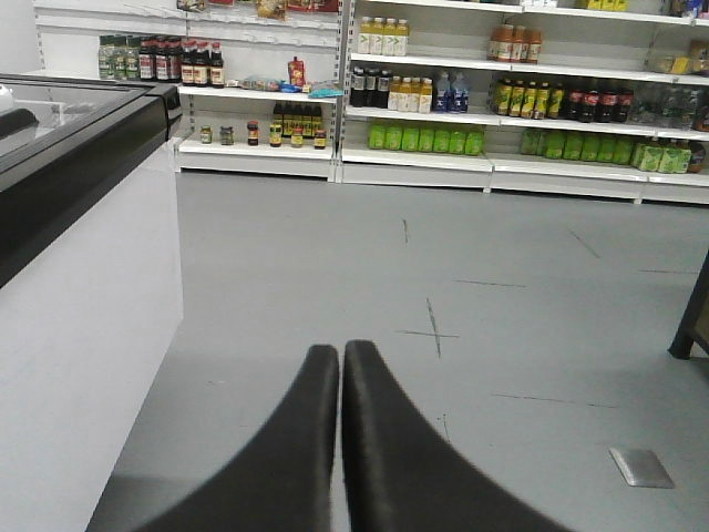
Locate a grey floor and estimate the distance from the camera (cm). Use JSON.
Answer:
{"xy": [499, 255], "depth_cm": 243.5}

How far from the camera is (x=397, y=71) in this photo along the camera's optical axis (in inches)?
130.47

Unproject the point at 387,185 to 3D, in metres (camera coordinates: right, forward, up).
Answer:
(0.272, 3.219, 0.336)

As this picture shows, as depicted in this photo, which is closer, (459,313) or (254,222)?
(459,313)

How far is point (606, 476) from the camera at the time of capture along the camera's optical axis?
1315 mm

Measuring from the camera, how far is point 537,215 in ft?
9.609

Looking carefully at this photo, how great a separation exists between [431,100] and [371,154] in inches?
18.38

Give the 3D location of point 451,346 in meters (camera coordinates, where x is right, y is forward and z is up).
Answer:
(0.355, 1.761, -0.333)

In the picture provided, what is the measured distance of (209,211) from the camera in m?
2.680

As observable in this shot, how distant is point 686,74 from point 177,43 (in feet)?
9.491

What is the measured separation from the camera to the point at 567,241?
8.669 feet

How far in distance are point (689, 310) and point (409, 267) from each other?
97.3 centimetres

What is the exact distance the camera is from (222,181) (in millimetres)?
3098

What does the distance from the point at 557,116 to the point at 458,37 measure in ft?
2.496

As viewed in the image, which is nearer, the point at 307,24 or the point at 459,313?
the point at 459,313

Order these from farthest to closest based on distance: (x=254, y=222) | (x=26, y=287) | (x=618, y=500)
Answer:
(x=254, y=222) → (x=618, y=500) → (x=26, y=287)

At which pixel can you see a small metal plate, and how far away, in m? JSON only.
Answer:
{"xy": [641, 467], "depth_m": 1.345}

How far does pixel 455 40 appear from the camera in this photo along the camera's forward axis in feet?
10.756

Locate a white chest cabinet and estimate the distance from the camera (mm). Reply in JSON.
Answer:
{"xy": [78, 311], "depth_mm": 666}

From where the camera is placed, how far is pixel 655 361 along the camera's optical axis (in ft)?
5.787
